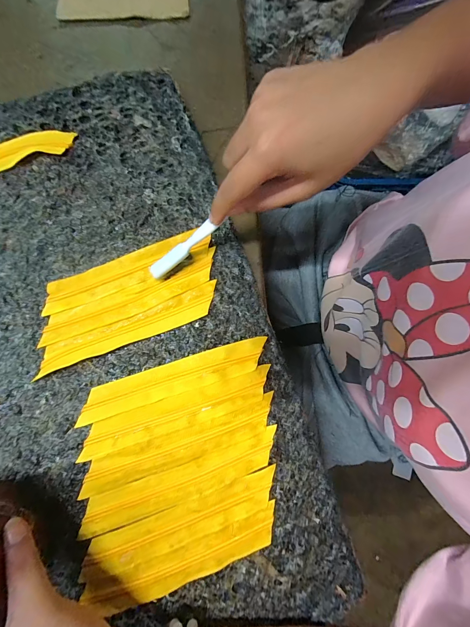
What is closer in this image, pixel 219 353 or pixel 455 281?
pixel 455 281

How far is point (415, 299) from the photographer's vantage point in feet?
0.720

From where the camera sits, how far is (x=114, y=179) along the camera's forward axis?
0.949 ft

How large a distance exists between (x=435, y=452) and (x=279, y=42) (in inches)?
25.80

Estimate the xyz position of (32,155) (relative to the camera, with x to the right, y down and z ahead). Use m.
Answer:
(-0.208, -0.163, 0.288)

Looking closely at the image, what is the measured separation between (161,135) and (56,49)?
18.2cm

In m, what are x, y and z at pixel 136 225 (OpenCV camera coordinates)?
(-0.100, -0.089, 0.283)

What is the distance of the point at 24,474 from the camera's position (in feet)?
0.790

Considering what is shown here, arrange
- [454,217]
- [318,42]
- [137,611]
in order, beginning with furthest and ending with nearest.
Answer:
1. [318,42]
2. [137,611]
3. [454,217]

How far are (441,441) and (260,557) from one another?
17.6 cm

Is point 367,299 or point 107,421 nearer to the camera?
point 107,421

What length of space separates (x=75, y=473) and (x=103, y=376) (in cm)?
8.4

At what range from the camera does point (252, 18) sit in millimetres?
477

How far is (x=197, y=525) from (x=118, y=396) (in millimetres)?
127

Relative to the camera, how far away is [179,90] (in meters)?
0.314

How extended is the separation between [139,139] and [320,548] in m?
0.429

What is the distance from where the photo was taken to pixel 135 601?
0.225m

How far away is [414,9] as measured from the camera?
55.2 cm

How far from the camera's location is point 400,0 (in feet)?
1.771

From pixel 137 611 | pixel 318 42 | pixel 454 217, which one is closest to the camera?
pixel 454 217

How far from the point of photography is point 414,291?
219 mm

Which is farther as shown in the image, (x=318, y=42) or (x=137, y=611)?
(x=318, y=42)

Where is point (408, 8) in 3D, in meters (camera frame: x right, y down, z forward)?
(0.340, -0.599, 0.550)
